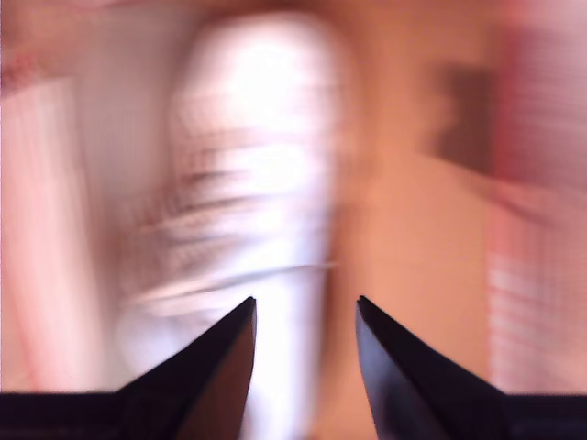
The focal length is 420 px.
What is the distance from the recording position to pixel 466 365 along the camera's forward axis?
23.7 centimetres

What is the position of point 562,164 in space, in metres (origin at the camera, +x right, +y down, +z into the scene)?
(0.126, -0.027, 0.200)

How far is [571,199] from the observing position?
201 millimetres

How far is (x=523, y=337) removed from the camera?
0.723 ft

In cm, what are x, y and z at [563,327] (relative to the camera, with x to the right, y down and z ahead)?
(13.4, 5.5, 21.2)

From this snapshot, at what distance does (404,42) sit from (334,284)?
0.15 metres

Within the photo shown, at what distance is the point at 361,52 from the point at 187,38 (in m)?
0.10

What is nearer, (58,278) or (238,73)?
(238,73)

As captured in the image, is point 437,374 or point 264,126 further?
point 264,126

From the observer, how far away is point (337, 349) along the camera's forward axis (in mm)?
279

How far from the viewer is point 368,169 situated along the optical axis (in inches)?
9.60

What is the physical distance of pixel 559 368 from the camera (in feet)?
0.71

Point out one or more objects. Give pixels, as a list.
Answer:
- blurred white shoe (258,165)

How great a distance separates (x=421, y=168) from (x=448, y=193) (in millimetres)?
20

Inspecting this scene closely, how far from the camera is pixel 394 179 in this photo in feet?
0.78

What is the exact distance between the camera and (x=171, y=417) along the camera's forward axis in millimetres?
68

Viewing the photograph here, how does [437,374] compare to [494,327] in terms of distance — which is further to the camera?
[494,327]

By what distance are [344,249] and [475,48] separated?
13.1 cm
